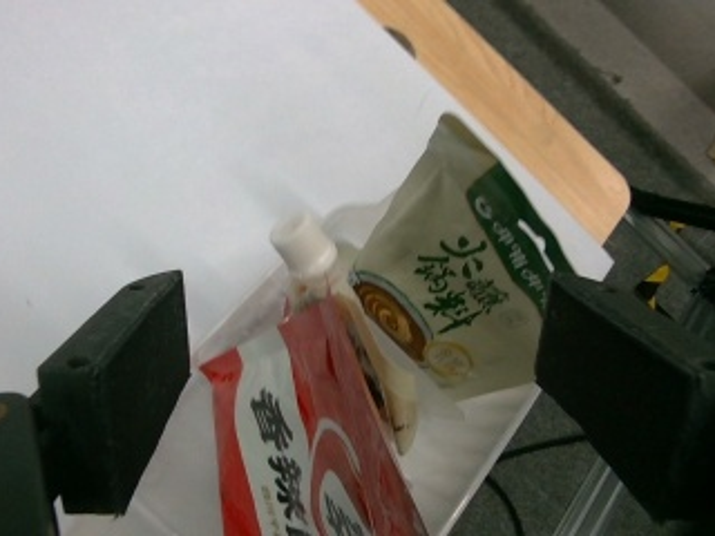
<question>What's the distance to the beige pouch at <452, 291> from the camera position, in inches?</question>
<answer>10.5</answer>
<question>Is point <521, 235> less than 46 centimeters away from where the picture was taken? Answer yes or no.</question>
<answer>yes</answer>
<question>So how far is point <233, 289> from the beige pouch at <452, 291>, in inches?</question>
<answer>5.5</answer>
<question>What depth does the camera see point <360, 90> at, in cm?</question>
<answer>37.4</answer>
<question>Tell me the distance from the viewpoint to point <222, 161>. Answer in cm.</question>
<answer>32.8</answer>
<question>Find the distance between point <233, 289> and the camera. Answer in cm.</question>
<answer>31.1</answer>
